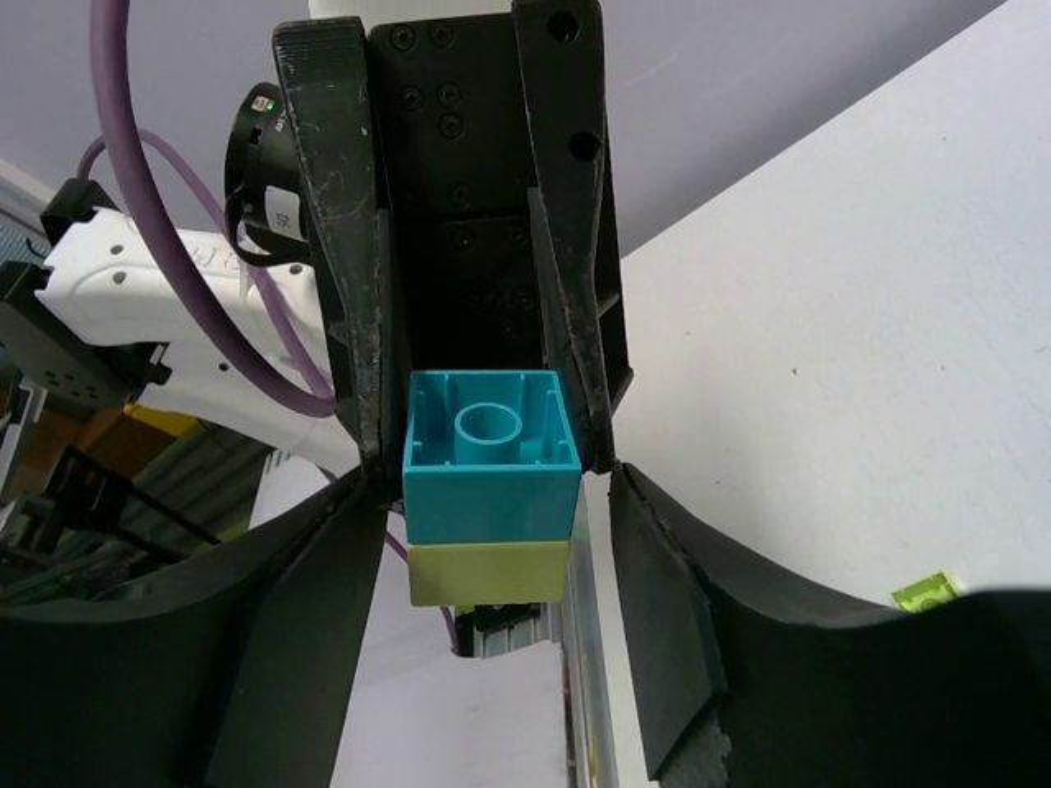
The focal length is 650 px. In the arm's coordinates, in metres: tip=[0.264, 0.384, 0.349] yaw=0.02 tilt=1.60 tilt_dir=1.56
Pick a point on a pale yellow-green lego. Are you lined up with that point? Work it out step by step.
Pale yellow-green lego: at (509, 573)
Where the gripper would land if it went straight down: (498, 475)
Error right in the image ≈ 0.006 m
Error up in the image ≈ -0.028 m
Image right, in the arm's axes = (cos(yaw), sin(yaw)) = (cos(0.02), sin(0.02)) = (1.000, 0.020)
Image up, in the arm's axes = (-sin(yaw), cos(yaw)) = (-0.020, 1.000)
Move = error right * image right + error up * image up = 0.006 * (1.000, 0.020) + (-0.028) * (-0.020, 1.000) = (0.007, -0.028) m
Target = tip + move = (0.264, 0.384) + (0.007, -0.028) = (0.271, 0.356) m
Distance to move = sqrt(0.007^2 + (-0.028)^2) = 0.029 m
Lined up (within 0.02 m)? 0.029 >= 0.02, so no
